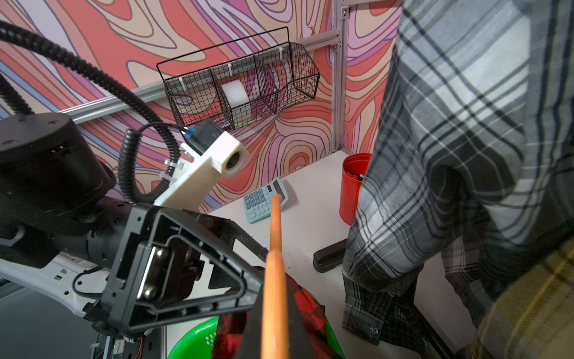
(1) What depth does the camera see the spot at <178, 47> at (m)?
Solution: 0.50 metres
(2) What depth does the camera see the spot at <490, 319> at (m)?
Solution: 0.15 metres
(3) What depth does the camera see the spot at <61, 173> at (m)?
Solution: 0.14 metres
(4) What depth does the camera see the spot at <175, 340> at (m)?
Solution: 0.08 metres
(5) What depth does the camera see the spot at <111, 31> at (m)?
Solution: 0.43 metres
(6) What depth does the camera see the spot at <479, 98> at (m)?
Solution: 0.11 metres
